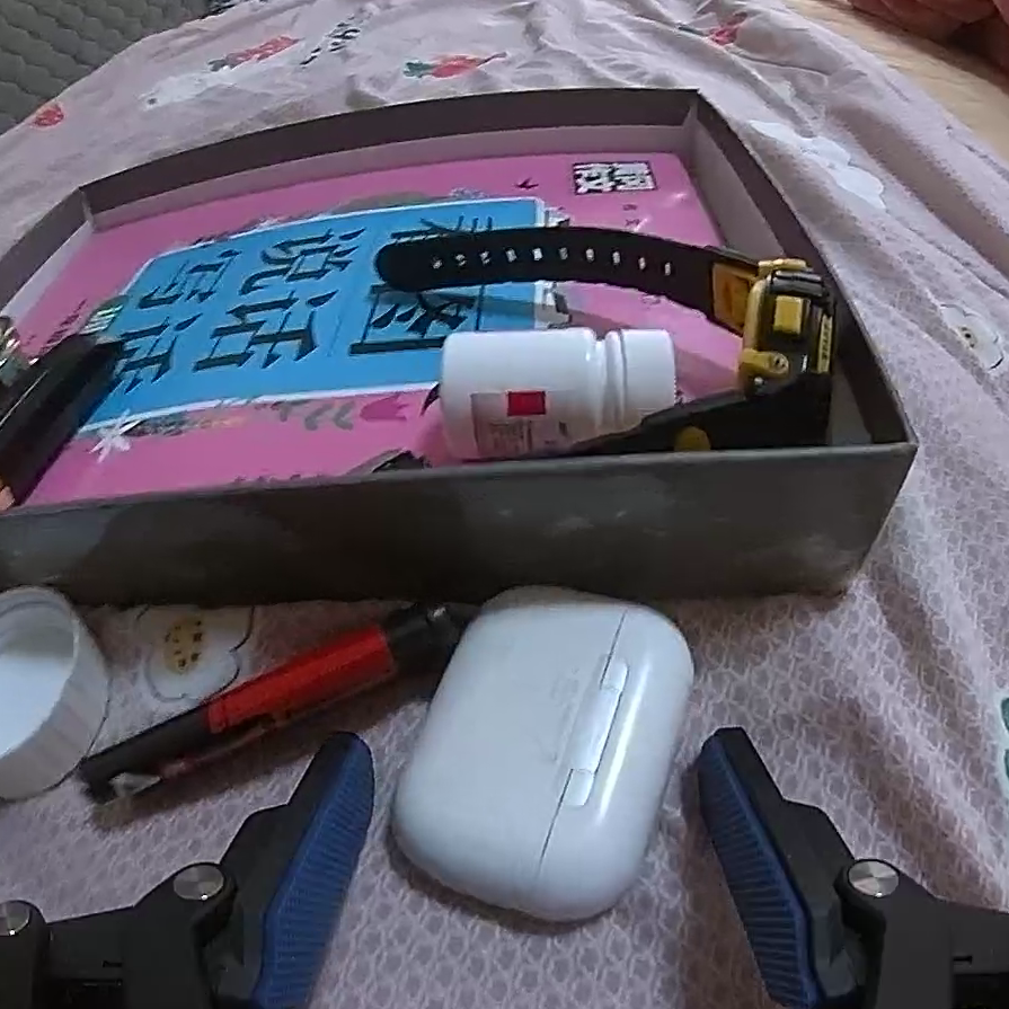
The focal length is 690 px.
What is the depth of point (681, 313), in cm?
18.1
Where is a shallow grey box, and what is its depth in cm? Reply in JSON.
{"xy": [751, 522], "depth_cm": 11.8}
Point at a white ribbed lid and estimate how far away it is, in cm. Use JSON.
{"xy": [18, 680], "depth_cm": 13.0}
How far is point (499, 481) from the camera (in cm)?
11.0
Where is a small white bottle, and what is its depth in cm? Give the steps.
Pixel: (569, 384)
Opposite edges: (440, 397), (674, 385)
Apparent size = sqrt((674 - 440)^2 + (397 - 385)^2) = 234 px
Actual size: about 4.6 cm
Depth = focal length * actual size / apparent size = 690 * 4.6 / 234 = 13.6 cm
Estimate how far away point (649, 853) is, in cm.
11.0
